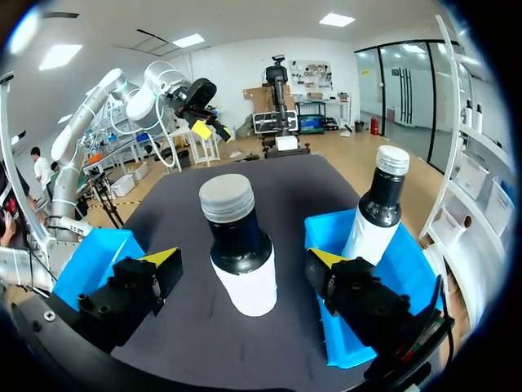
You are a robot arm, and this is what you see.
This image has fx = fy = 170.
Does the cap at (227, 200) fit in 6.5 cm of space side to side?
yes
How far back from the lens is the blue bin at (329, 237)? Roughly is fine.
28 cm
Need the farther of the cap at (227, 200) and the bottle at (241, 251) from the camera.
the bottle
